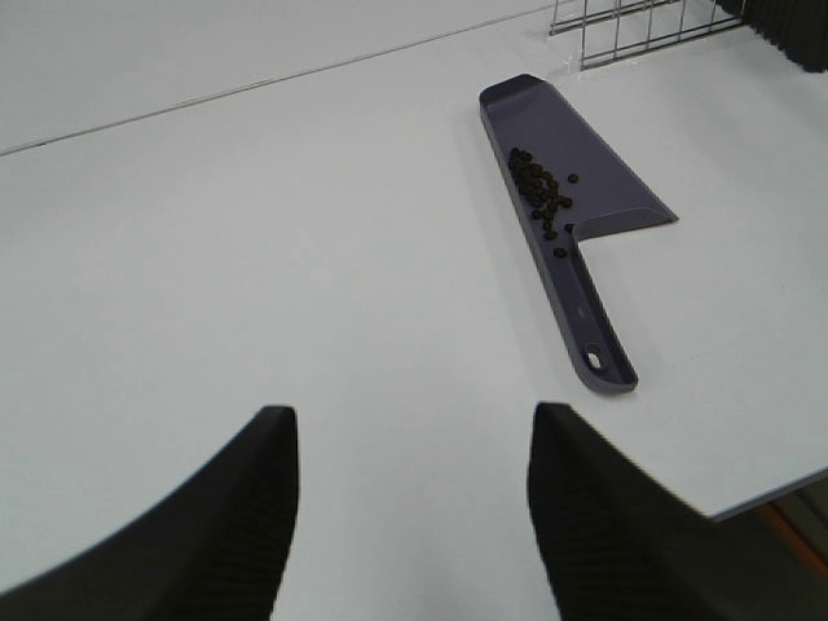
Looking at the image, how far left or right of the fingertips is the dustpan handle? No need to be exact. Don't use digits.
Right by one hundred twenty-seven millimetres
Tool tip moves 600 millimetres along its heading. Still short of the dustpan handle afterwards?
No
